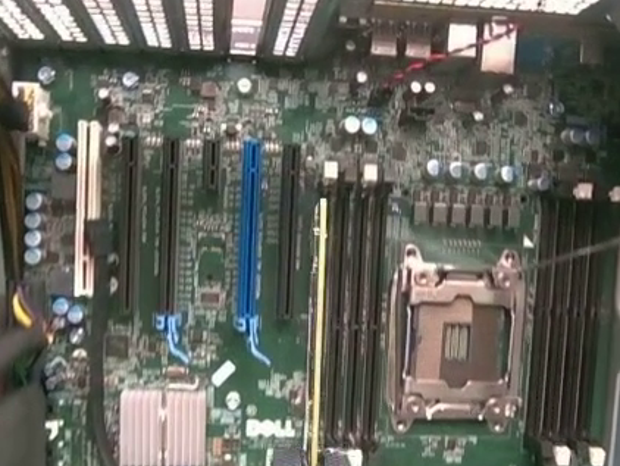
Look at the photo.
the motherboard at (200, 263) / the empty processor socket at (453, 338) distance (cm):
14.3
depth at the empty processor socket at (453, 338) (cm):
31.7
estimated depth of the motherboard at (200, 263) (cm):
30.1
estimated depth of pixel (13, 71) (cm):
28.8
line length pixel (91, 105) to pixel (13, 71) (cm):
4.1
